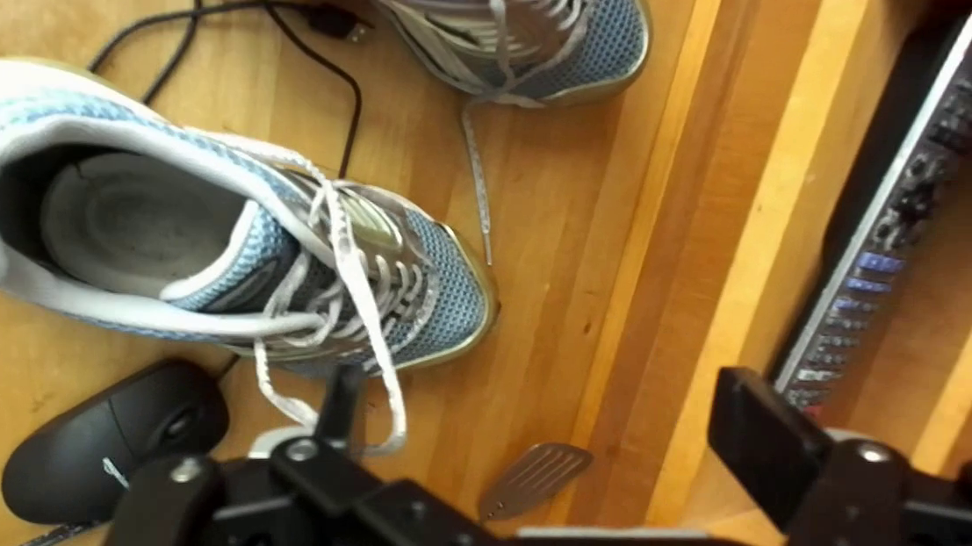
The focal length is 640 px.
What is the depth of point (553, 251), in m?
0.434
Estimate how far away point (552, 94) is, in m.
0.337
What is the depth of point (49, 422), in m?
0.302
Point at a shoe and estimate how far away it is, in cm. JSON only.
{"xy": [572, 58], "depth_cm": 31.6}
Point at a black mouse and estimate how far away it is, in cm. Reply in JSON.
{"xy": [158, 415], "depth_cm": 30.5}
